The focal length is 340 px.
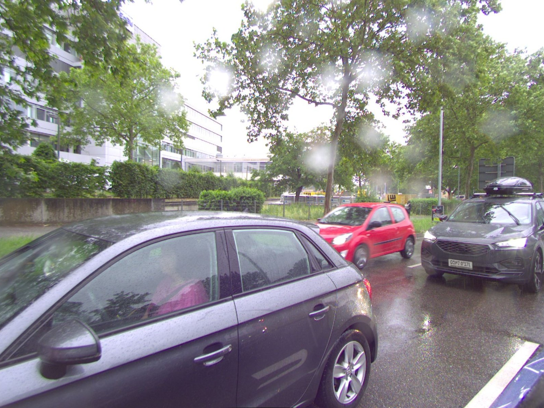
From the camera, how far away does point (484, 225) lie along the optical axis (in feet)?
20.9

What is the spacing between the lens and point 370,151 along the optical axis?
1777 centimetres

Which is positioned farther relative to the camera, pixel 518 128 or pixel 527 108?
pixel 518 128

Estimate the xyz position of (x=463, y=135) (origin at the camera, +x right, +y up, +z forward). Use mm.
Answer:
(14393, 4928, 25672)

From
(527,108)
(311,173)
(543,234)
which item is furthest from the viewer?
(311,173)

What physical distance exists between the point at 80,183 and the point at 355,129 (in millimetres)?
13397

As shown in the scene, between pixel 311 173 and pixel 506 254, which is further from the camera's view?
pixel 311 173

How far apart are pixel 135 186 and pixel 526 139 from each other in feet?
77.0

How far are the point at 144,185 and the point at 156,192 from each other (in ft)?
5.82

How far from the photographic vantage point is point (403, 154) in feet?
86.3

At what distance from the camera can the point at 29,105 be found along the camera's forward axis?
764 centimetres

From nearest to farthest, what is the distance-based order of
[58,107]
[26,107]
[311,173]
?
[26,107] < [58,107] < [311,173]

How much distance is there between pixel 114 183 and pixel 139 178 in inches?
58.5

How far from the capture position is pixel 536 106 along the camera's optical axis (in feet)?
63.9

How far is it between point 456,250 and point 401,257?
302 centimetres

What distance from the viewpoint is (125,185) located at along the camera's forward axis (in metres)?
17.4

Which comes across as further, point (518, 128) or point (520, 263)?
point (518, 128)

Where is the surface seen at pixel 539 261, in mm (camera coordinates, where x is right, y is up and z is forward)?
(4653, -963, 6009)

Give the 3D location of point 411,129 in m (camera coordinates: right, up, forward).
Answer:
(10.09, 5.19, 24.72)

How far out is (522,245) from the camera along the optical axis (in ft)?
18.5

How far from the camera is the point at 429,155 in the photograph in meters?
25.1

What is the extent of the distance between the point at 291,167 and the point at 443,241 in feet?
88.8

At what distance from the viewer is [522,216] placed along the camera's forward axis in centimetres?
733
